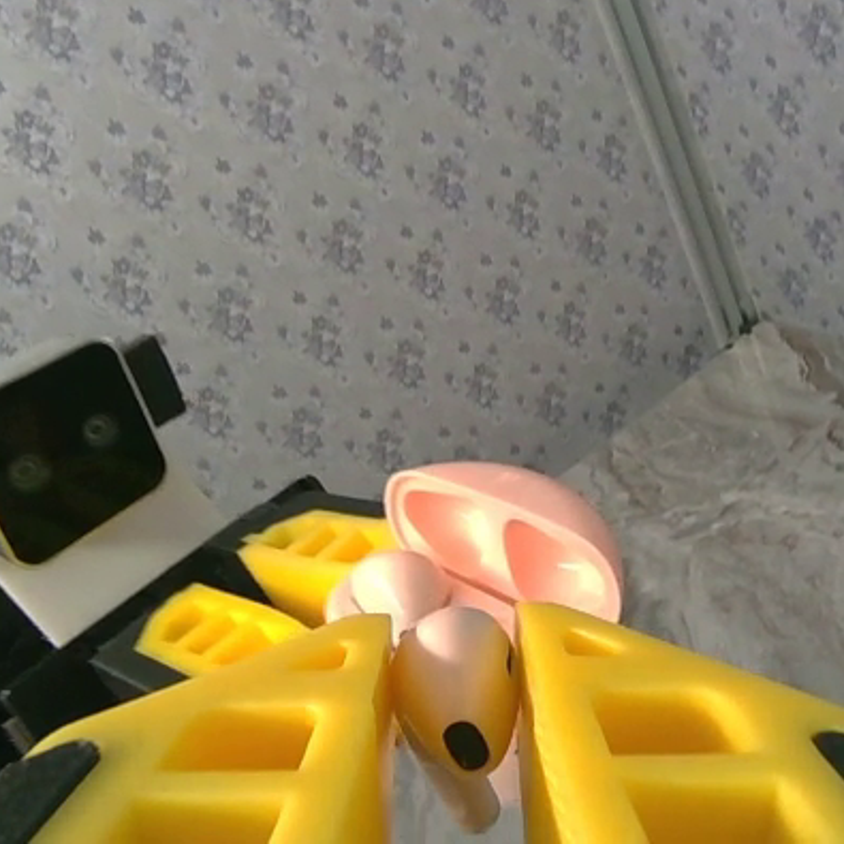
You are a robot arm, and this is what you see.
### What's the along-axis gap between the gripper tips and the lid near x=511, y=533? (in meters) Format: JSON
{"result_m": 0.039}

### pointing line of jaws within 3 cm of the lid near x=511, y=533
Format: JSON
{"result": true}

